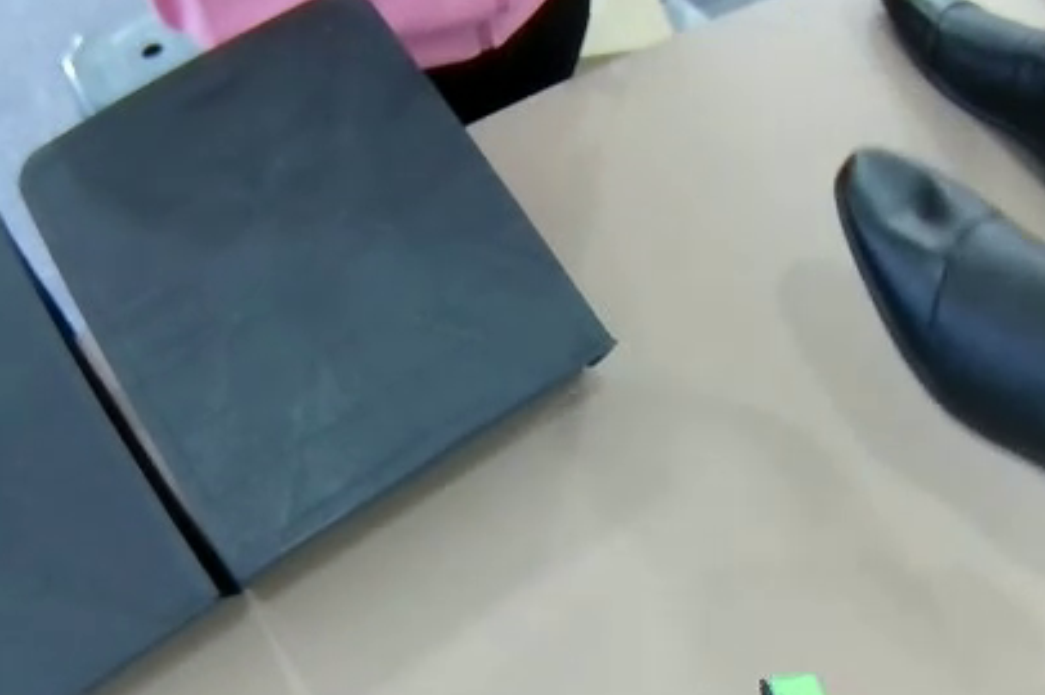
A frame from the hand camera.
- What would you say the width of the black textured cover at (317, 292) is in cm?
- Around 21.3 centimetres.
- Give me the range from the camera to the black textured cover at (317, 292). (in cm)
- Around 44.2 centimetres.
